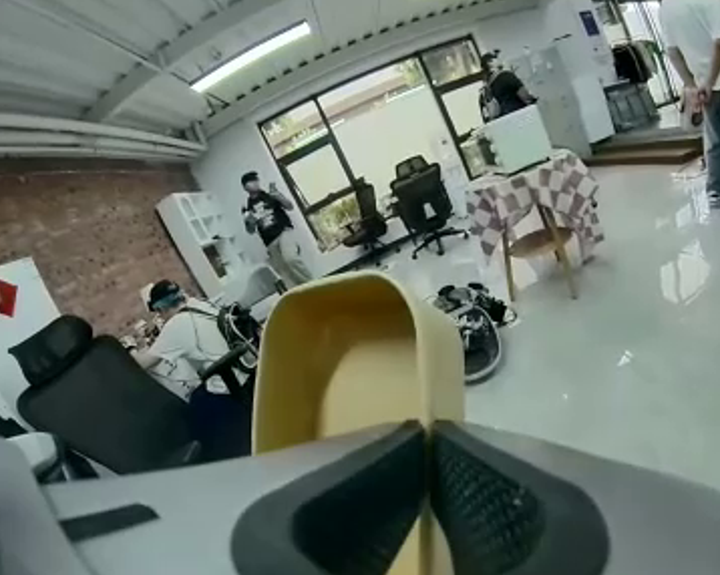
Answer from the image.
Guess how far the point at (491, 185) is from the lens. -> Somewhere near 1.3 m.
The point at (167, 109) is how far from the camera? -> Approximately 3.1 m.
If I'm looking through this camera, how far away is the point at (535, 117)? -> It's roughly 1.1 m from the lens.
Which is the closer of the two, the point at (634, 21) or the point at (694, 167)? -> Pretty sure it's the point at (694, 167).
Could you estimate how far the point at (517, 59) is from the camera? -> Somewhere near 3.2 m.
